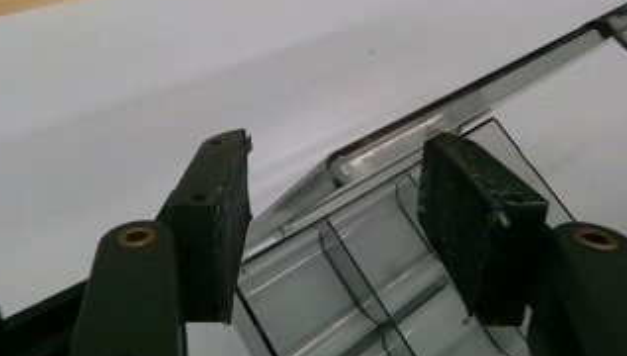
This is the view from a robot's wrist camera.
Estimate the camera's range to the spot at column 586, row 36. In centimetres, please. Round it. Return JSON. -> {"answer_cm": 13}
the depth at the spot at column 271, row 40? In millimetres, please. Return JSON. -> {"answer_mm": 289}
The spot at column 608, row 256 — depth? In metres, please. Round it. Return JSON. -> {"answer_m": 0.07}
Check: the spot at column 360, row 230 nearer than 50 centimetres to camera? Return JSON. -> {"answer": true}
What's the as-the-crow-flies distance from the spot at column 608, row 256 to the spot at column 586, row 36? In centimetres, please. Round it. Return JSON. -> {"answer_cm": 9}
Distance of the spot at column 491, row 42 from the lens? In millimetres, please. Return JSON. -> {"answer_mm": 353}
